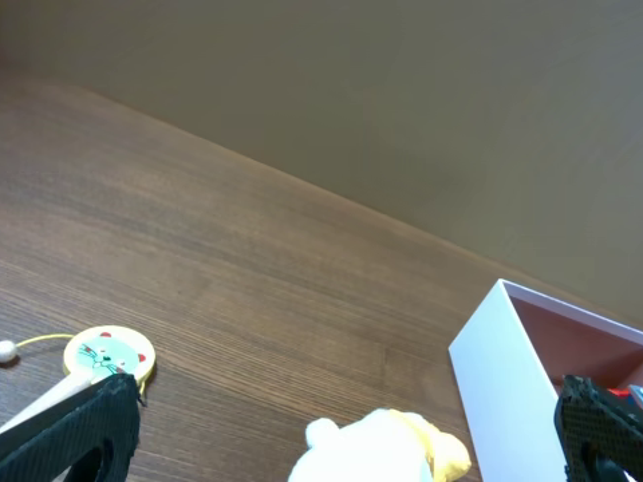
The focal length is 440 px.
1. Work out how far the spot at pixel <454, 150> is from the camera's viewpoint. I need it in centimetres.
approximately 57.5 cm
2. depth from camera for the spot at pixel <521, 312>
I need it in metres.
approximately 0.380 m
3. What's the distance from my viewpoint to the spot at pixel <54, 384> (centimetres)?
approximately 25.5 cm
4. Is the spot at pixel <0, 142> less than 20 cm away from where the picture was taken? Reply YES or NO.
NO
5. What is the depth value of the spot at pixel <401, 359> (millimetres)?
approximately 378 mm
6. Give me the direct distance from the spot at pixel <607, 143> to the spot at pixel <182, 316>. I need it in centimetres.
approximately 55.6 cm
